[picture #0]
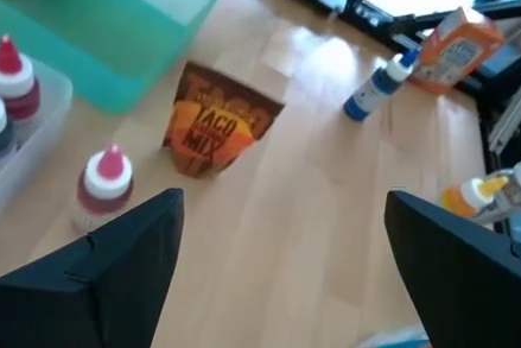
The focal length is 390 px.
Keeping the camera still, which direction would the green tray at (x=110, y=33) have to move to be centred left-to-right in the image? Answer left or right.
right
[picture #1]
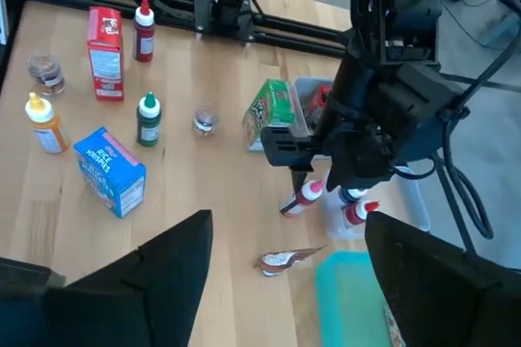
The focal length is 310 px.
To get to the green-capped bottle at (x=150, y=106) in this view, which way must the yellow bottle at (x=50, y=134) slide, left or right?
right
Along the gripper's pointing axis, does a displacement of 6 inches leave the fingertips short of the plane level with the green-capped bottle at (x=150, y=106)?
yep
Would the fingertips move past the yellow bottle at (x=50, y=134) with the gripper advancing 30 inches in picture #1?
yep
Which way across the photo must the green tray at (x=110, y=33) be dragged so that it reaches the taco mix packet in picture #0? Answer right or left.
right
